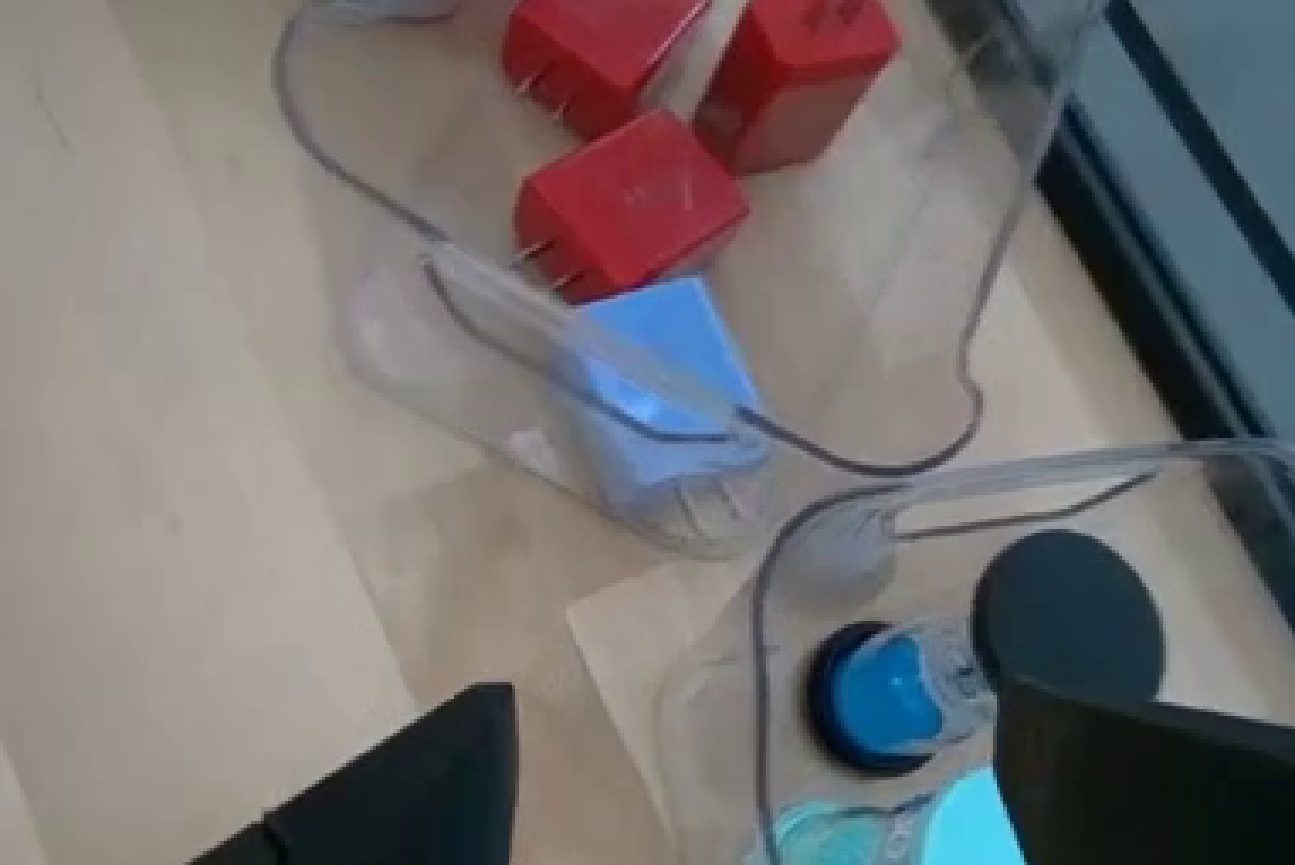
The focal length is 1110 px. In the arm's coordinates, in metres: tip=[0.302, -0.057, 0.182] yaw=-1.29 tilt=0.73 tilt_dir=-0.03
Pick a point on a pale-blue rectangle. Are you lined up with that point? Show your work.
Pale-blue rectangle: at (669, 361)
Spot straight below the gripper: (509, 853)
Gap right in the image: about 0.035 m
Gap up in the image: about 0.133 m
Image right, in the arm's axes = (cos(yaw), sin(yaw)) = (cos(-1.29), sin(-1.29)) = (0.277, -0.961)
Image up, in the arm's axes = (-sin(yaw), cos(yaw)) = (0.961, 0.277)
Move = gap right * image right + gap up * image up = 0.035 * (0.277, -0.961) + 0.133 * (0.961, 0.277) = (0.138, 0.003) m
New position = tip + move = (0.302, -0.057) + (0.138, 0.003) = (0.440, -0.054) m
Distance to move = sqrt(0.138^2 + 0.003^2) = 0.138 m
Lined up (within 0.02 m)? 0.138 >= 0.02, so no
